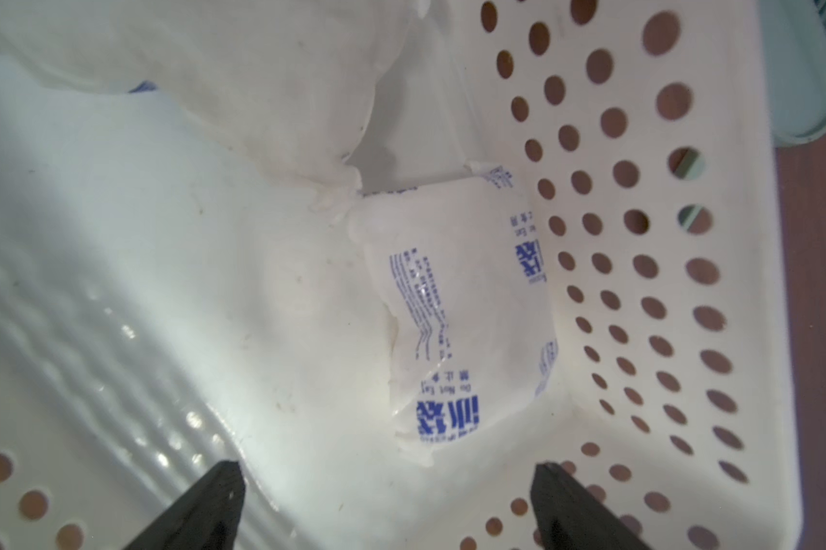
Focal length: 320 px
How far is it from the fingertips to the ice pack?
My estimate: 4.9 cm.
Measure the sideways offset of the white basket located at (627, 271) from the jaws.
8.3 cm to the right, approximately.
Still short of the white basket after the jaws advance 9 cm straight ahead? (Y/N)
N
In the gripper's camera frame: up or down to point at the white basket?
Up, as the camera sees it.
